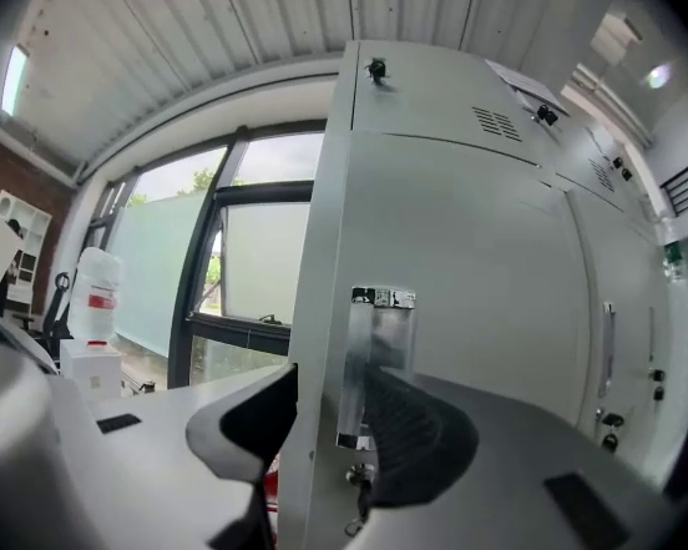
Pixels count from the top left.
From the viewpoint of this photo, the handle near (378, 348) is 4.5 in away.
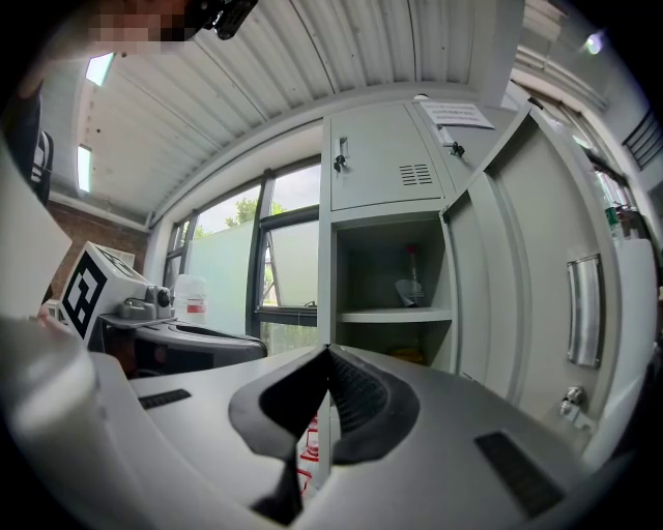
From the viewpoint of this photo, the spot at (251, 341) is 4.6 in away.
